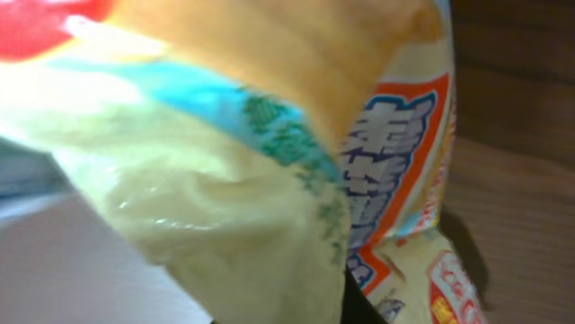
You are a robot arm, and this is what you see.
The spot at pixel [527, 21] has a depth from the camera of 11.2 centimetres.
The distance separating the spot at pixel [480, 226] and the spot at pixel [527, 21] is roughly 8.7 centimetres.
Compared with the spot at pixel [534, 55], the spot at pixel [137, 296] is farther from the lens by 4.3 centimetres.
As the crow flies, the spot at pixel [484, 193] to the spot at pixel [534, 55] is 5.9 centimetres.
